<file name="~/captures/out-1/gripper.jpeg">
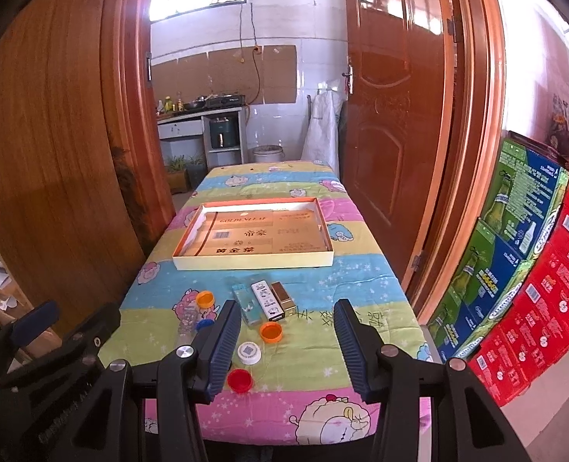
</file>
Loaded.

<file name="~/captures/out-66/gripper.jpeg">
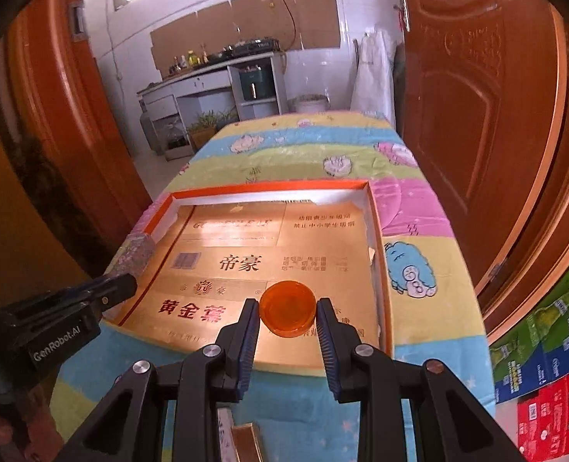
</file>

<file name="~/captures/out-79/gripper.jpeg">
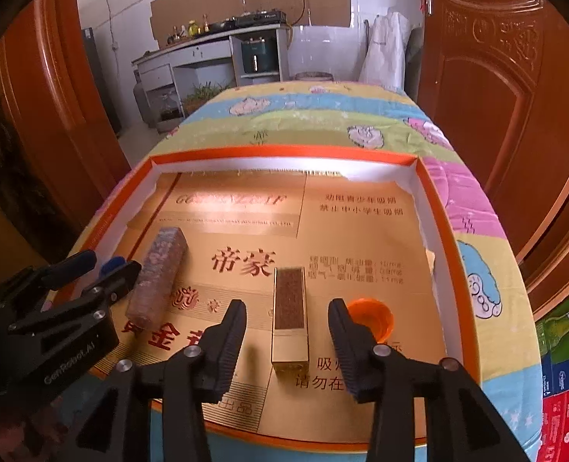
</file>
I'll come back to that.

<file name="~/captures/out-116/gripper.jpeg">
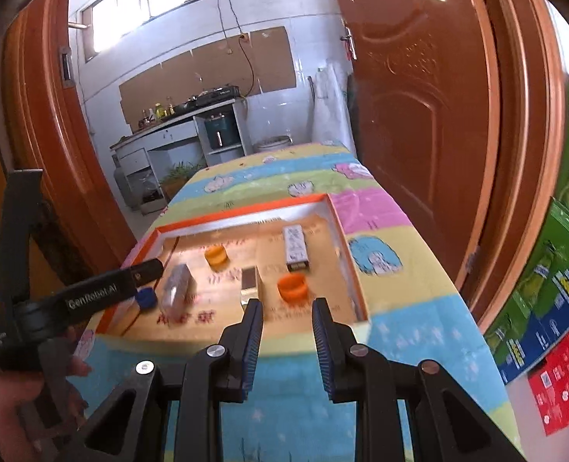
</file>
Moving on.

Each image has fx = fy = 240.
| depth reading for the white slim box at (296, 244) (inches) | 11.5 |
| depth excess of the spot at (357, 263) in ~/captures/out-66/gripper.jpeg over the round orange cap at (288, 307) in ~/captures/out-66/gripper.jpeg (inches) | 4.6 |
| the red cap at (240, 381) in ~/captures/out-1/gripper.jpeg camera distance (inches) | 9.5 |
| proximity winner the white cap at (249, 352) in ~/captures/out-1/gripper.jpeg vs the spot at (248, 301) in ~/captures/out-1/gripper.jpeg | white cap at (249, 352) in ~/captures/out-1/gripper.jpeg |
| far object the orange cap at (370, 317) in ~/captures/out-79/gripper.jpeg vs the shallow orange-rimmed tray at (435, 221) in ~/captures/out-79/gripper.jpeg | shallow orange-rimmed tray |
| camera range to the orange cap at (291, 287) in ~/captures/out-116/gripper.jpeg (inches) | 9.1 |
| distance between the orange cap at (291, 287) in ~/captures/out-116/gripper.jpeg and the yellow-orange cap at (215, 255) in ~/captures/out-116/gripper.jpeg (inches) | 5.0 |
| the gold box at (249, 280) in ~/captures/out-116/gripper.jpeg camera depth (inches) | 9.4 |
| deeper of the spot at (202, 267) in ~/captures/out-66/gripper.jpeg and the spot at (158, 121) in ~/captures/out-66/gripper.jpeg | spot at (158, 121) in ~/captures/out-66/gripper.jpeg |
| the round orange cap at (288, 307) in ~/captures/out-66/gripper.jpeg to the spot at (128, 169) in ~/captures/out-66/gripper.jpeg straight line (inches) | 16.4 |
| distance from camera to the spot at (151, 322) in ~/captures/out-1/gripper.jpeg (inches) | 12.5 |
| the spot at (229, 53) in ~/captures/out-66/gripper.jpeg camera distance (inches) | 54.8 |
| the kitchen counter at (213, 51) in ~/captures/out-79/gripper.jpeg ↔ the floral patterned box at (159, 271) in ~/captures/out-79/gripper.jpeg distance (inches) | 69.4 |
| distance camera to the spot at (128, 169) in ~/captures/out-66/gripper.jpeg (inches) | 14.4 |
